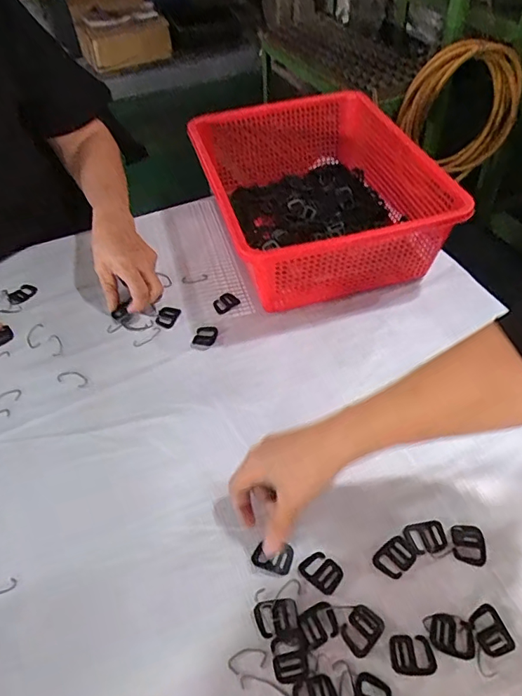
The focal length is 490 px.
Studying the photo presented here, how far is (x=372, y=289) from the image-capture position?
633 millimetres

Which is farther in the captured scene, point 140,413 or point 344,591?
point 140,413

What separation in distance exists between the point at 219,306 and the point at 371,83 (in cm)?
103.7

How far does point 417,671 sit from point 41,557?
1.058 feet

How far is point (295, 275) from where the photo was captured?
565mm

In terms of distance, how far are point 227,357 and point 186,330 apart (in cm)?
6.8

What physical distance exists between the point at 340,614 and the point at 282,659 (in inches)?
2.19

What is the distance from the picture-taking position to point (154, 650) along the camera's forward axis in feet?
1.255

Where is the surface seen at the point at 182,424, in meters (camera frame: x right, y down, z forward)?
(-0.083, 0.081, 0.522)

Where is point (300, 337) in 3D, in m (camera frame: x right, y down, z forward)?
(0.048, -0.012, 0.595)

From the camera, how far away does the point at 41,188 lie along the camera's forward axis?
75.1cm

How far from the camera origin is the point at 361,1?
2.047m

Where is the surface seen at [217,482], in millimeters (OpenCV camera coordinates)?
(-41, 129, 475)

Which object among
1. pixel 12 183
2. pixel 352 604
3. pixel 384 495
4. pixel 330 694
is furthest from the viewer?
pixel 12 183

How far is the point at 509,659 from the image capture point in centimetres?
36.9

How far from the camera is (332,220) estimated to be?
723mm

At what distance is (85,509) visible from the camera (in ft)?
1.530

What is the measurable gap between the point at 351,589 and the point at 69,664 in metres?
0.228

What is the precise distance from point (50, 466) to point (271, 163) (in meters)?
0.572

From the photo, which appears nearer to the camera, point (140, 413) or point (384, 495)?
point (384, 495)

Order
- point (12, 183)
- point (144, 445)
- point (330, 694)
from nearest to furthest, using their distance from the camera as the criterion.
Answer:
point (330, 694)
point (144, 445)
point (12, 183)

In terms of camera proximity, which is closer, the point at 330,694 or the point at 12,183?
the point at 330,694

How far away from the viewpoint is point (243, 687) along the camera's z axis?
366 mm
